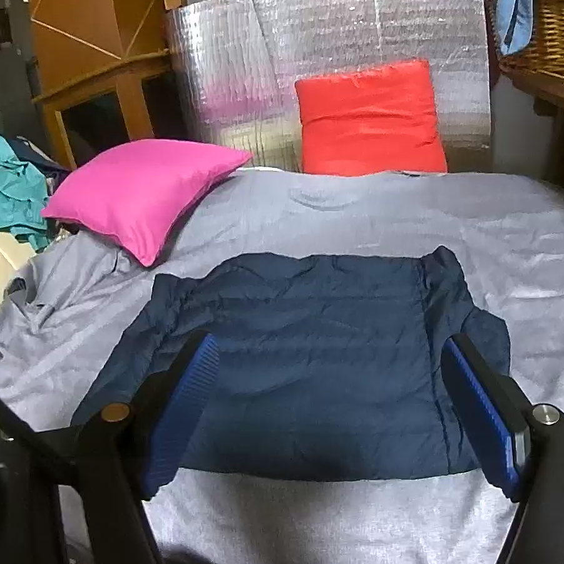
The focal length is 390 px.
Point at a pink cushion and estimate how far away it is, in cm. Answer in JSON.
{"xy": [145, 193], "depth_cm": 72.7}
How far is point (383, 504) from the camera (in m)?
0.286
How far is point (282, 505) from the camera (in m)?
0.299
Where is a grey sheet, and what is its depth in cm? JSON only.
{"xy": [539, 293], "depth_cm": 48.7}
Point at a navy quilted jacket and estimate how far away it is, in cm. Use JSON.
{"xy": [314, 355], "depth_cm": 38.7}
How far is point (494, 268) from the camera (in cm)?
55.5
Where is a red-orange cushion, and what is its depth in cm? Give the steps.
Location: (370, 117)
Edge pixels: (302, 127), (436, 115)
Span in pixels = sqrt((436 - 302)^2 + (127 - 115)^2) = 135 px
Actual span: about 38.6 cm
Distance = focal length * actual span / span in pixels = 390 * 38.6 / 135 = 111.5 cm
